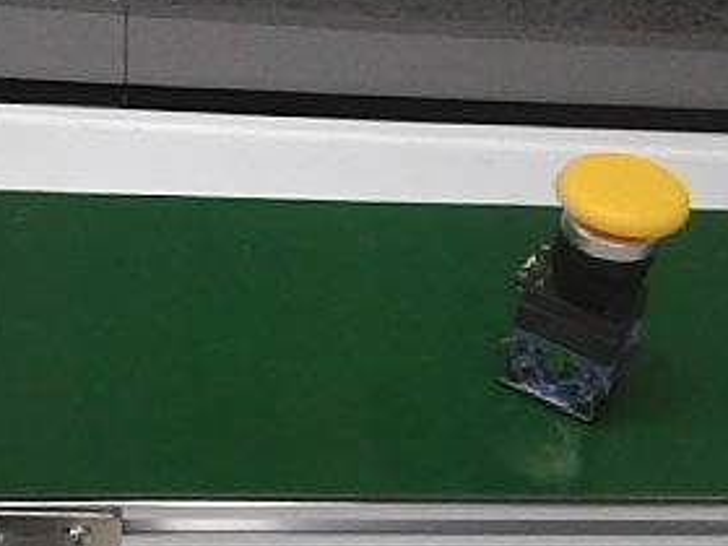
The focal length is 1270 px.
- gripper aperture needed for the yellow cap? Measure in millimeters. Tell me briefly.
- 38 mm or so.
